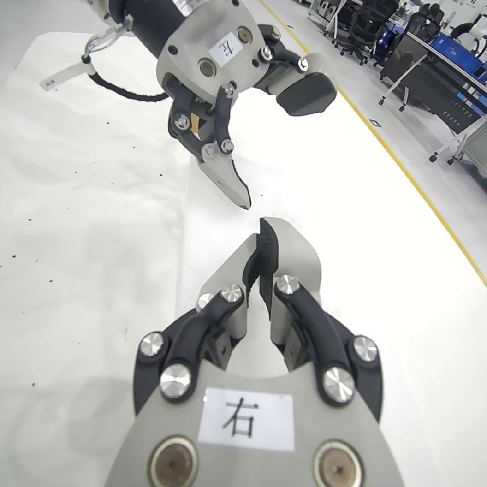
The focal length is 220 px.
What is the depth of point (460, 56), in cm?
192.3
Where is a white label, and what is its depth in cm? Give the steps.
Pixel: (236, 418)
Edge pixels: (201, 415), (293, 424)
Size in pixels = √((293 - 201)² + (424 - 415)²) = 92 px
True size ≈ 2.2 cm
Depth = focal length · true size / size in pixels = 220 · 2.2 / 92 = 5.3 cm
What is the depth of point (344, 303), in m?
0.207
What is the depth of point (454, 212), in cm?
173.9
